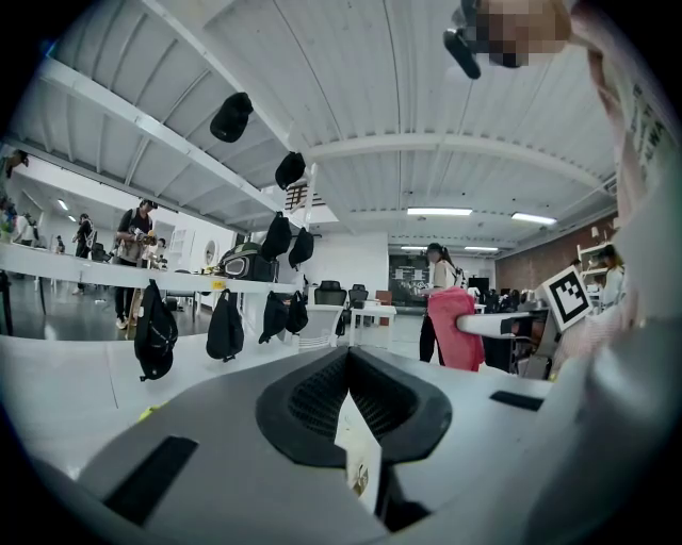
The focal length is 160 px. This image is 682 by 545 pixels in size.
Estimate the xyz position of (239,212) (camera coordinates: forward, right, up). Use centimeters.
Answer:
(87.2, -66.0, 35.8)

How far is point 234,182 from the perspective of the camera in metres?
0.53

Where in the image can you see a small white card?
[358, 457]

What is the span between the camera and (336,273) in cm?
497.4

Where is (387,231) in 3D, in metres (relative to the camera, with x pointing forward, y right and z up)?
(4.714, 1.282, 1.149)

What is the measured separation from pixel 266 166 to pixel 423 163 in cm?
220.0

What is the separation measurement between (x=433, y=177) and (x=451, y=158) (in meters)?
0.40

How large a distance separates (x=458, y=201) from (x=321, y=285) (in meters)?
3.24

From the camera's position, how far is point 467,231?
3.97 m

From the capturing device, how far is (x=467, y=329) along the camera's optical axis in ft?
0.60

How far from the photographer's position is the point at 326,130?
165.4 centimetres

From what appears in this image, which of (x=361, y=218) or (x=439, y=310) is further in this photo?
(x=361, y=218)

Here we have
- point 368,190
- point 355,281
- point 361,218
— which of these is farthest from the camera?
point 355,281

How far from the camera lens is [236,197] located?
2.147 feet

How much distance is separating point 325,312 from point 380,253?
12.281ft

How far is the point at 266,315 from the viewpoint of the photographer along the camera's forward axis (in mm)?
687

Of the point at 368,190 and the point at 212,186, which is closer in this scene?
the point at 212,186

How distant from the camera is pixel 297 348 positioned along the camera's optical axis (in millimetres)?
1033
